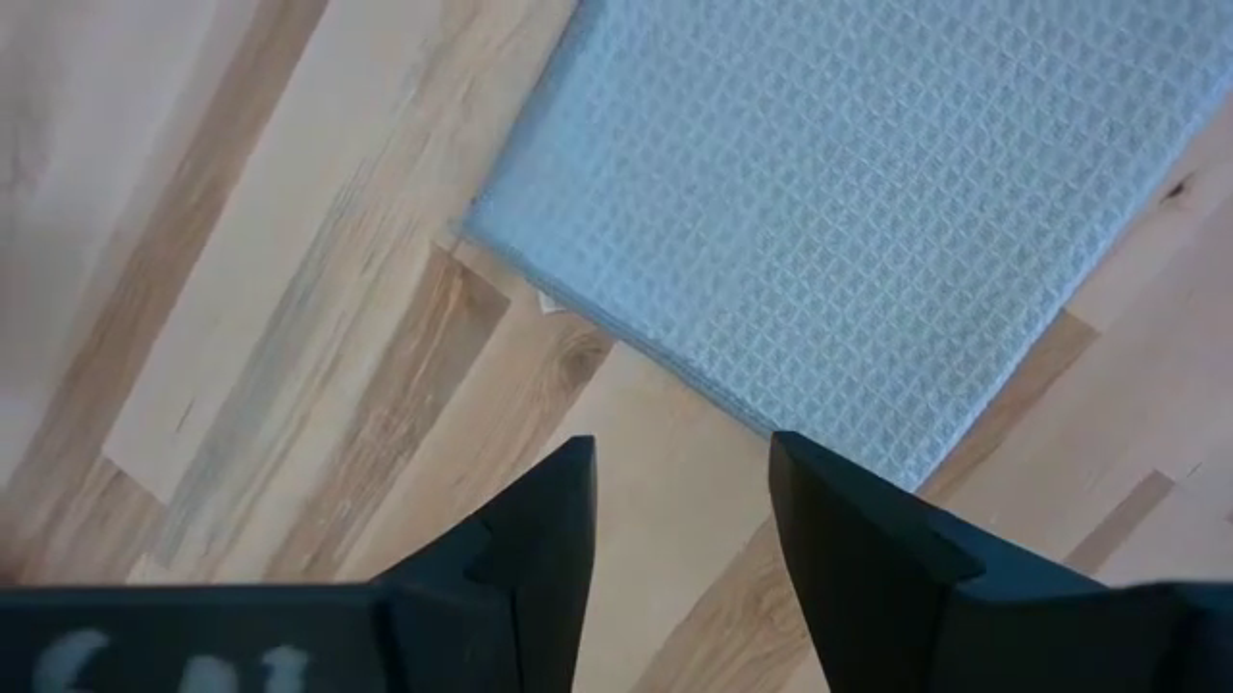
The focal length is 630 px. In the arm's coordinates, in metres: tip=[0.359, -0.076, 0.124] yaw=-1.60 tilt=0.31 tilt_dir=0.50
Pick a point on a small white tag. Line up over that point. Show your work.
Small white tag: pixel (553, 303)
Going straight down, the gripper lands at: (704, 373)
Offset right in the picture: about -0.059 m
Offset up in the picture: about 0.027 m
Picture right, in the arm's axes = (cos(yaw), sin(yaw)) = (cos(-1.60), sin(-1.60)) = (-0.029, -1.000)
Picture up, in the arm's axes = (-sin(yaw), cos(yaw)) = (1.000, -0.029)
Move = offset right * picture right + offset up * picture up = -0.059 * (-0.029, -1.000) + 0.027 * (1.000, -0.029) = (0.029, 0.058) m
New position = tip + move = (0.359, -0.076) + (0.029, 0.058) = (0.388, -0.018) m
Length of the move = sqrt(0.029^2 + 0.058^2) = 0.065 m
Lined up before the move (within 0.02 m)? 0.065 >= 0.02, so no
